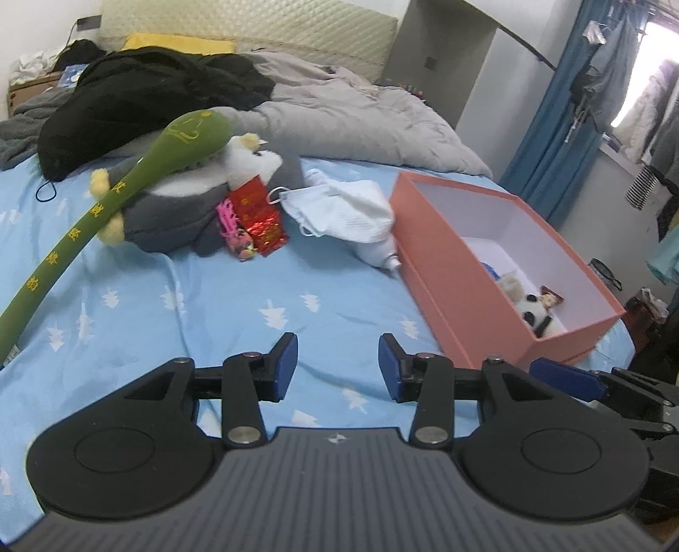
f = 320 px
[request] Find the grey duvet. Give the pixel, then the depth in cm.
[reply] (352, 123), 67.8 centimeters
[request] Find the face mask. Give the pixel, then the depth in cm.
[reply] (344, 207), 43.8 centimeters
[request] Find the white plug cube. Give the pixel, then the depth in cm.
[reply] I don't see a white plug cube.
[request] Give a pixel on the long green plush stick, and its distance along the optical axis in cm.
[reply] (110, 207), 27.8 centimeters
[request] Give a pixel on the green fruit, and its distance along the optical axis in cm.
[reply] I can't see the green fruit here.
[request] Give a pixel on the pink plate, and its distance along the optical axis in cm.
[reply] This image doesn't seem to have a pink plate in it.
